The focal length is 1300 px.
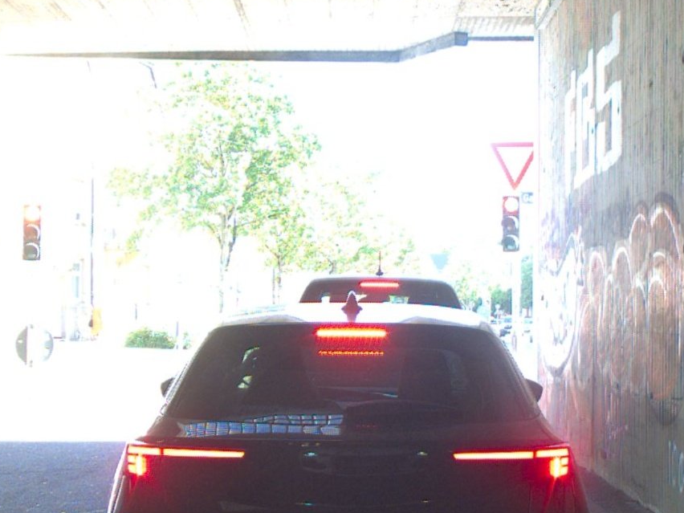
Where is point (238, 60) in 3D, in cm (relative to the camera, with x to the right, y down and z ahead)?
(-140, -253, 1777)

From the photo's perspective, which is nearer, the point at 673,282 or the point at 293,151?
the point at 673,282

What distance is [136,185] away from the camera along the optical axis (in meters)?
64.6

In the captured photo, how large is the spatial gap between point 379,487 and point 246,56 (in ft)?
46.0

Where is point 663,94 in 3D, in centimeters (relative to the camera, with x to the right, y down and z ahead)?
(235, -113, 940)

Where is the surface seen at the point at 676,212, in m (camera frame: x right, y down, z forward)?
(2.33, -0.29, 8.97)

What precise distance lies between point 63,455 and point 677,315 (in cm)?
722

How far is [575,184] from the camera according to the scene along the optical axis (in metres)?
13.2

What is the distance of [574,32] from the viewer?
13.2 metres

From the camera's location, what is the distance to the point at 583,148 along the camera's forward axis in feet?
41.8

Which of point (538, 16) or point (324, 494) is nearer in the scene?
point (324, 494)

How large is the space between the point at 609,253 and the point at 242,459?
7537 millimetres

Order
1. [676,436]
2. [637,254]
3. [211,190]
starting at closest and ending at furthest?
[676,436] → [637,254] → [211,190]

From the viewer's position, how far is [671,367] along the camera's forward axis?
29.8 ft

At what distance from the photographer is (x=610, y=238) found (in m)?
11.3

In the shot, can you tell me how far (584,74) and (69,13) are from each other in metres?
6.21

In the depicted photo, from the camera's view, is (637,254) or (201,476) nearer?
(201,476)

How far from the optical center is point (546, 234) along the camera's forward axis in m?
15.2

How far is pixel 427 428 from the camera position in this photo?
4353 mm

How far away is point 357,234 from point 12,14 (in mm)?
64040

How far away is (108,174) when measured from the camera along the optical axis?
5633 cm

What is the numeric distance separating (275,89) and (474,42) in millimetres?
42428

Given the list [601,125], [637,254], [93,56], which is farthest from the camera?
[93,56]
